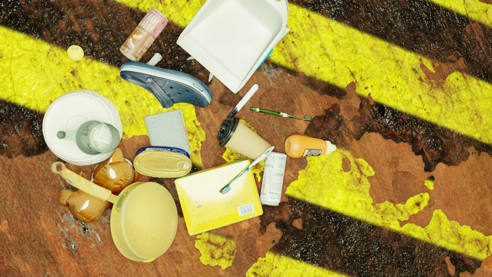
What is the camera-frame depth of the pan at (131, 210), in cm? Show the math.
Opposite edges: (60, 161), (145, 262)
Real span parallel to the image plane ~ 31.9 cm
Apparent span = sqrt((145 - 60)**2 + (262 - 161)**2) = 132 px
Focal length ~ 350 px
Distance from the camera = focal length * real span / apparent span = 350 * 31.9 / 132 = 84.6 cm
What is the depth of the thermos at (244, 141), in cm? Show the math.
Opposite edges: (221, 124), (260, 155)
Real span parallel to the image plane ~ 13.8 cm
Apparent span = sqrt((260 - 221)**2 + (155 - 124)**2) = 50 px
Distance from the camera = focal length * real span / apparent span = 350 * 13.8 / 50 = 96.6 cm
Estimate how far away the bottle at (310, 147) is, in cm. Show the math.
Opposite edges: (284, 146), (336, 146)
Real span parallel to the image plane ~ 14.8 cm
Apparent span = 336 - 284 = 52 px
Distance from the camera = focal length * real span / apparent span = 350 * 14.8 / 52 = 99.6 cm
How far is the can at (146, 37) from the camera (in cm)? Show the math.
Opposite edges: (161, 13), (127, 57)
Real span parallel to the image plane ~ 15.2 cm
Apparent span = sqrt((161 - 127)**2 + (57 - 13)**2) = 56 px
Distance from the camera = focal length * real span / apparent span = 350 * 15.2 / 56 = 95.0 cm
